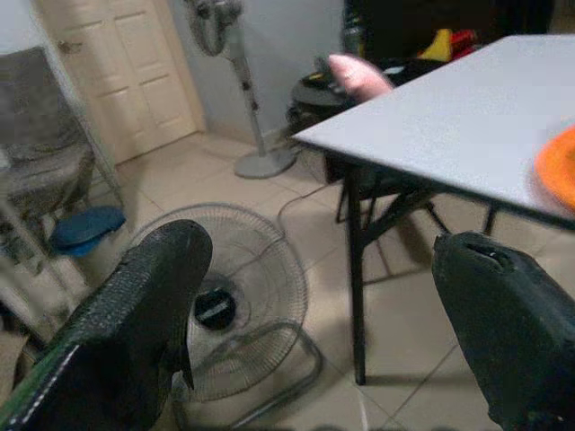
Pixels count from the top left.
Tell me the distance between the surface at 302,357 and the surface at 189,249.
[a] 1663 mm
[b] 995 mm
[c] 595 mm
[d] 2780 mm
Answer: [b]
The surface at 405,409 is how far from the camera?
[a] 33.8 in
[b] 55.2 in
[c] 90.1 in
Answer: [a]
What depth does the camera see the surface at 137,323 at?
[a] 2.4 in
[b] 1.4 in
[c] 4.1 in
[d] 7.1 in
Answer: [a]
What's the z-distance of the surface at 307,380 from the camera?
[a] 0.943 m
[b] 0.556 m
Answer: [a]
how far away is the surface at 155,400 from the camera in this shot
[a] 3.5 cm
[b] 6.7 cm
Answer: [b]
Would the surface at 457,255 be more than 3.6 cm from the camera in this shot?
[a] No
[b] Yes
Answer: [b]
